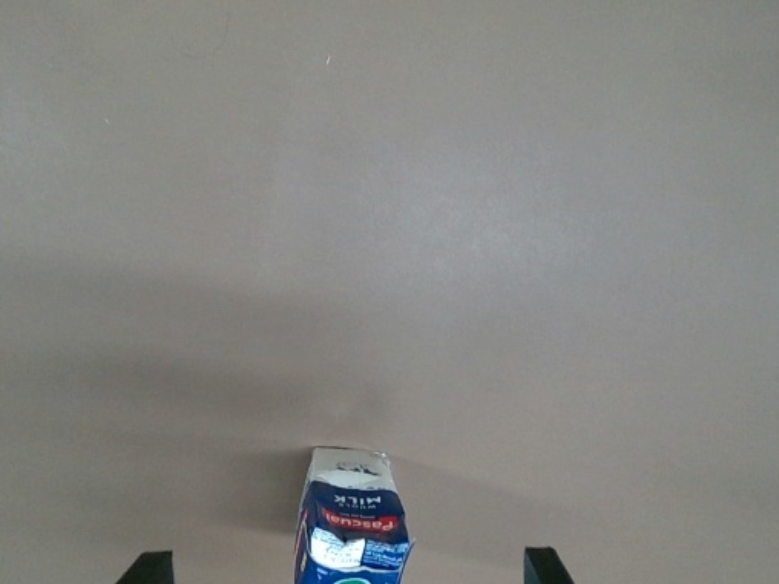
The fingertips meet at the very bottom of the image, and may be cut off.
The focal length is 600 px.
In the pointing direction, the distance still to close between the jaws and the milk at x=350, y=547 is 0.209m.
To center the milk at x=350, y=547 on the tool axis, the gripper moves 0.012m left and 0.098m down.
